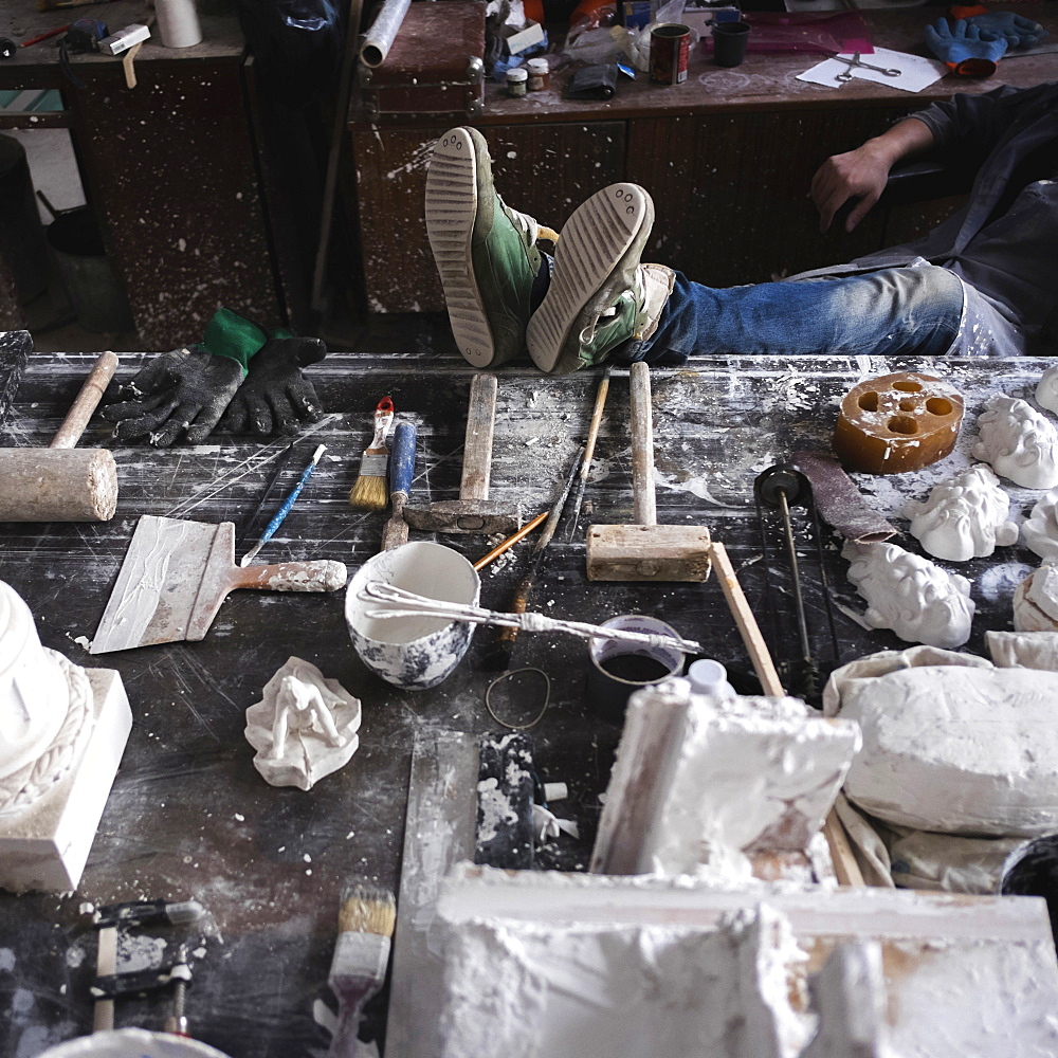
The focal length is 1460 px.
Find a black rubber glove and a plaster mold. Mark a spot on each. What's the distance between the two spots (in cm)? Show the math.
Black rubber glove: at (175, 398), depth: about 155.5 cm
Plaster mold: at (717, 781), depth: about 103.0 cm
Offset in the image plane: about 60.1 cm
Depth offset = 155.5 - 103.0 = 52.5 cm
Straight-line distance = sqrt(offset in the image plane^2 + depth offset^2) = sqrt(60.1^2 + 52.5^2) = 79.8 cm
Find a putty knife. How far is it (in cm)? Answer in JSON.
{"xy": [190, 582], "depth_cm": 136.5}
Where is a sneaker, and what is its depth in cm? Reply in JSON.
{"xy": [479, 251], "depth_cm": 155.0}
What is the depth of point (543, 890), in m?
0.974
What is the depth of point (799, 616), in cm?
130.5
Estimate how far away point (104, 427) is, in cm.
156.1
